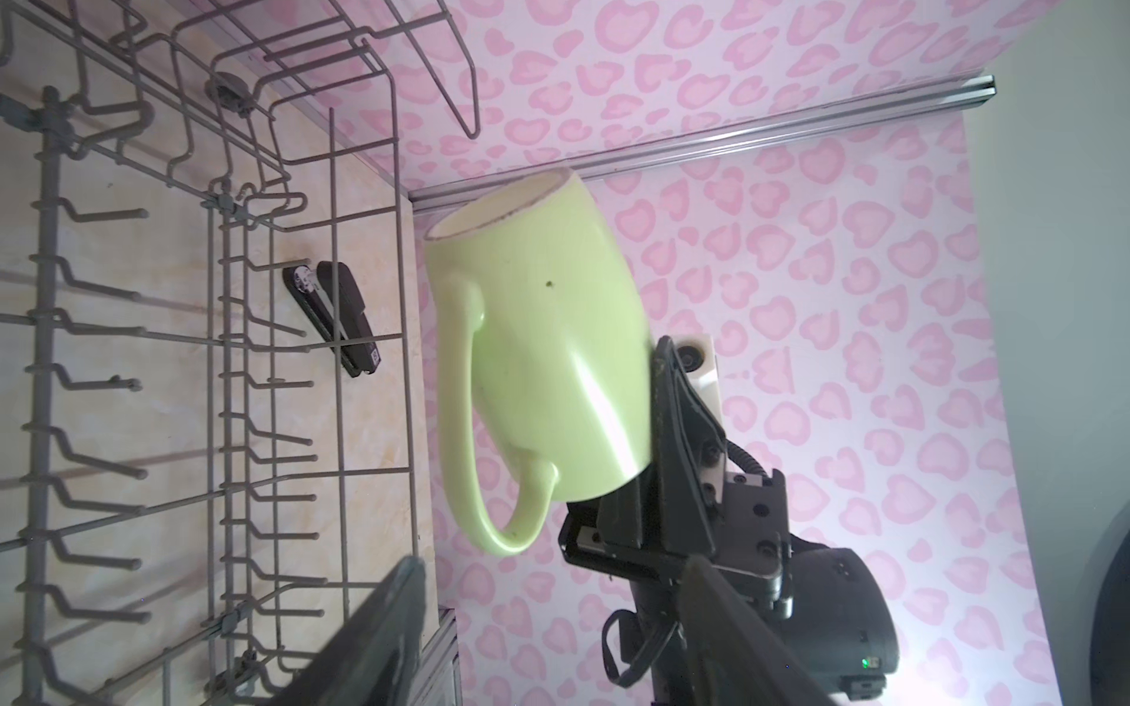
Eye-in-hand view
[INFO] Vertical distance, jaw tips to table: 0.323m
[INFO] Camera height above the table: 0.345m
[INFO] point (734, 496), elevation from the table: 0.392m
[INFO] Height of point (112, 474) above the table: 0.000m
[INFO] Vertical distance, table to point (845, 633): 0.440m
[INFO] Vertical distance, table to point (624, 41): 0.395m
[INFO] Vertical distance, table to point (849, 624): 0.443m
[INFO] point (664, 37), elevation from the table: 0.444m
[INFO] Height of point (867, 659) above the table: 0.448m
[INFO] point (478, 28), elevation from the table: 0.232m
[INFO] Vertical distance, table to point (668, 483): 0.359m
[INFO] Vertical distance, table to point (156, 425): 0.000m
